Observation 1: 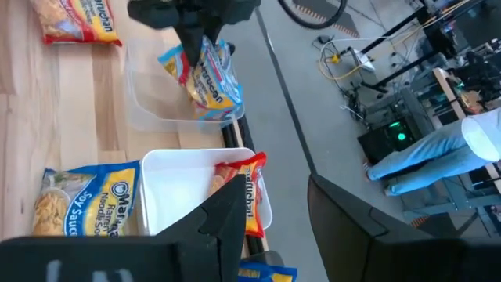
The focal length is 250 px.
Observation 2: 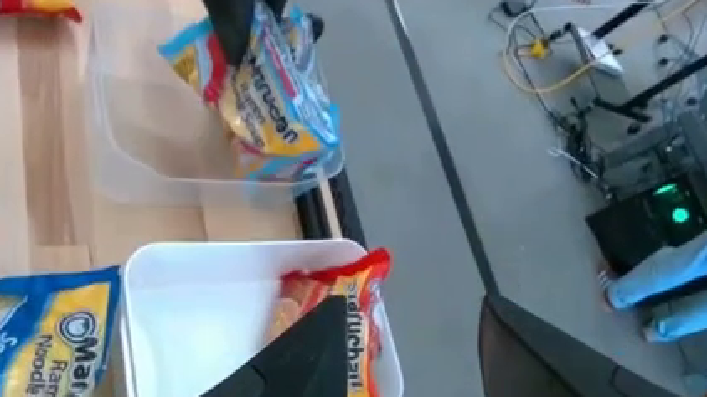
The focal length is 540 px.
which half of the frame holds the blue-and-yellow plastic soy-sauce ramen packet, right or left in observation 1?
left
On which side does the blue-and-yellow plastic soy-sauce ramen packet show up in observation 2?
left
